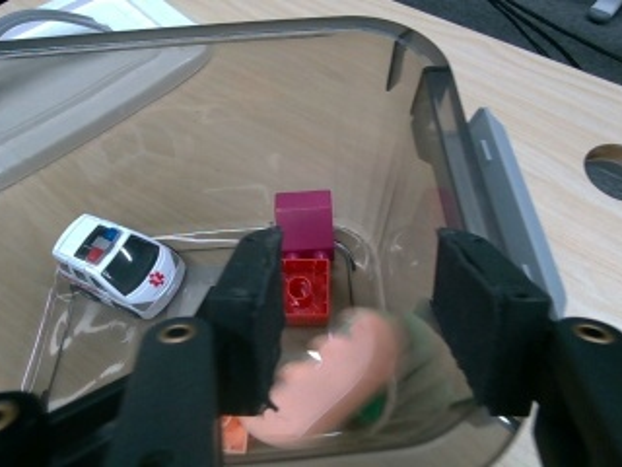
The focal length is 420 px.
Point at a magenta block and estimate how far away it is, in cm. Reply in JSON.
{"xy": [304, 220], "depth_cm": 23.4}
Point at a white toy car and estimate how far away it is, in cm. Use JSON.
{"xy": [119, 263], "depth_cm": 22.0}
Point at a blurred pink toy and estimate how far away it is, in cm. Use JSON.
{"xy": [341, 374], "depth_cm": 21.0}
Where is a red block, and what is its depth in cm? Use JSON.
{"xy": [306, 283], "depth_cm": 22.5}
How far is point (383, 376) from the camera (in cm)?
20.7
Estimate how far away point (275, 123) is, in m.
0.208
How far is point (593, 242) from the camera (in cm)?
25.8
